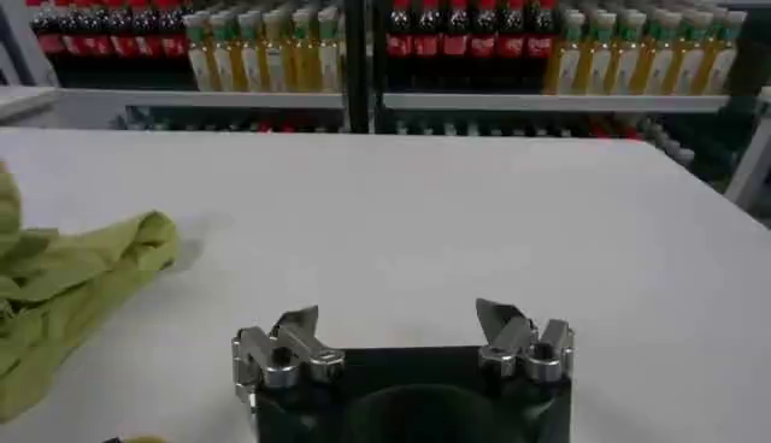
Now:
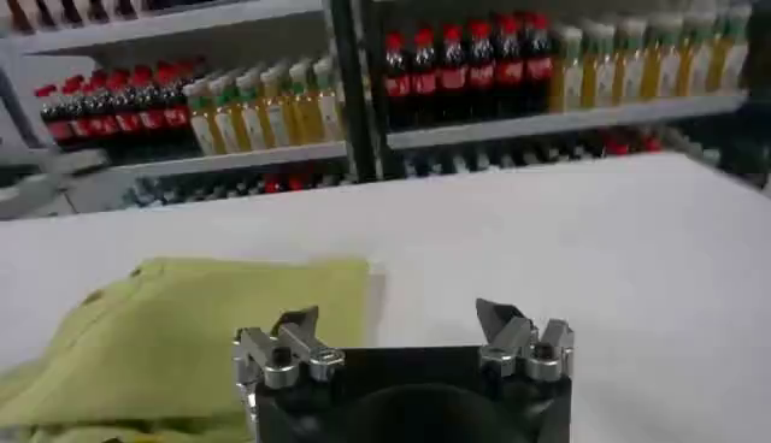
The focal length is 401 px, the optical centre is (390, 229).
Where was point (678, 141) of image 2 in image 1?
[659, 136]
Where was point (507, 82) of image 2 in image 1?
[506, 56]
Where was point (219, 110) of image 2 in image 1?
[219, 45]
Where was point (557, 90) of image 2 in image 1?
[552, 71]
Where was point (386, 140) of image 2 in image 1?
[382, 98]
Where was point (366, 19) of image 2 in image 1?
out of view
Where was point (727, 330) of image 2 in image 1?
[640, 287]
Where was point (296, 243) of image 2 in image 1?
[286, 180]
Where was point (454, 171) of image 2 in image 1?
[447, 137]
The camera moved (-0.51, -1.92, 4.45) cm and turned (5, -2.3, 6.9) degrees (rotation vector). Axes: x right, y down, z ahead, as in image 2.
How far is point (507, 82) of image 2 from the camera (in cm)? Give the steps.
In image 1: (506, 56)
Lens distortion: small
Without the rotation = (506, 56) rotated by (-5, 2.3, -6.9) degrees = (500, 81)
Shift in x = 500 - 507 = -7 px, too small to triangulate
Depth by eye ≈ 100.1 cm
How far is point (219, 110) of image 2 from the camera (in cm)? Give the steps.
In image 1: (219, 45)
Lens distortion: small
Without the rotation = (219, 45) rotated by (-5, 2.3, -6.9) degrees = (225, 108)
Shift in x = 225 - 219 = 6 px, too small to triangulate
Depth by eye ≈ 107.9 cm
